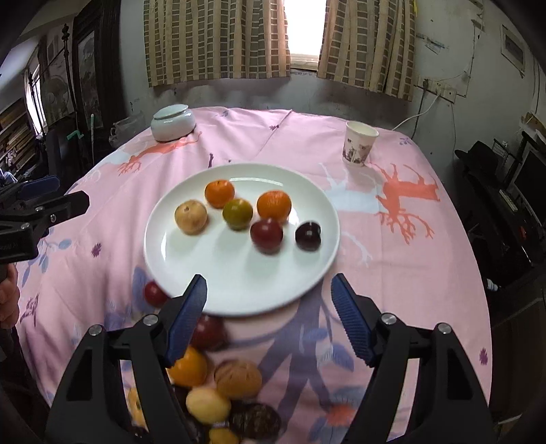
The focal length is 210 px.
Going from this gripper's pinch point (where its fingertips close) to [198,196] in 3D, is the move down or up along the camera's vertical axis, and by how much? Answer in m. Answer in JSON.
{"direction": "up", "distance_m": 0.079}

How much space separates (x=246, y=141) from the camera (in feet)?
1.594

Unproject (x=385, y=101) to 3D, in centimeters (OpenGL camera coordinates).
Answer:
(59.4, 62.8, -82.8)

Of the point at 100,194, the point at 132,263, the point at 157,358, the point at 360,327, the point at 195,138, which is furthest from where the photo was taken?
the point at 195,138

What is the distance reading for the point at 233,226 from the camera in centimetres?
27.0

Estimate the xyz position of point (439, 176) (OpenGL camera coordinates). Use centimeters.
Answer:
(103.9, 28.8, -95.6)

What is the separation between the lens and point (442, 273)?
8.40 inches

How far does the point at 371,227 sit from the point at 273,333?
7.92 inches

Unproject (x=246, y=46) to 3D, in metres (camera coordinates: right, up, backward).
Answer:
(-0.115, 0.861, -0.748)

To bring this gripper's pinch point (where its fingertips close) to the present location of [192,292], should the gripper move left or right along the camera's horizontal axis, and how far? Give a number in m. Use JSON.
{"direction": "left", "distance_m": 0.039}

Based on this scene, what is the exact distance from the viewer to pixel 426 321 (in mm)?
175

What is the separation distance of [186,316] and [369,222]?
0.925 ft

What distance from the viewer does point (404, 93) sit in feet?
2.242

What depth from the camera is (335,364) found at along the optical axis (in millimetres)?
163

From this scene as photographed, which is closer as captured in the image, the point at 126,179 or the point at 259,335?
the point at 259,335

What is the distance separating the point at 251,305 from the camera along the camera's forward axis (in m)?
0.195

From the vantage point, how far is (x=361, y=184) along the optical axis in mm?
359

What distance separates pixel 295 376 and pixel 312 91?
115.4cm

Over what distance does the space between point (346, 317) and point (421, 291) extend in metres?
0.193

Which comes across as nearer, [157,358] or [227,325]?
[157,358]

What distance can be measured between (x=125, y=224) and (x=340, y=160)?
43.9 centimetres

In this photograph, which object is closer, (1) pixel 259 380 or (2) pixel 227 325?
(1) pixel 259 380

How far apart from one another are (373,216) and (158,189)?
381 mm

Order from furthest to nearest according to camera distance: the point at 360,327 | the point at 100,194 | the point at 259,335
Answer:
the point at 100,194 → the point at 259,335 → the point at 360,327

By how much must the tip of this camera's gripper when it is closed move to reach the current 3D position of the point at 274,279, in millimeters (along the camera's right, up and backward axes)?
(4, -27, -103)

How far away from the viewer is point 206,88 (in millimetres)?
1044

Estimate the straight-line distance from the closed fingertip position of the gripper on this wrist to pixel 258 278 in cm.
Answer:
10.7
